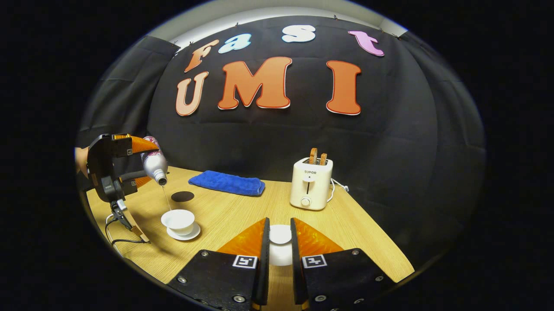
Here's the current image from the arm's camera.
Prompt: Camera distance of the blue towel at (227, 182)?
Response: Maybe 54.9 centimetres.

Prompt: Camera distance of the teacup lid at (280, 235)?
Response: Maybe 11.4 centimetres.

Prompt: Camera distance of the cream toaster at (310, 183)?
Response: Maybe 37.5 centimetres.

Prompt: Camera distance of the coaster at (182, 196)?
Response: Maybe 40.1 centimetres.

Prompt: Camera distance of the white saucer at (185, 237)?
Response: Maybe 19.3 centimetres.

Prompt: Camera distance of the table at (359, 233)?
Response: Maybe 24.9 centimetres.

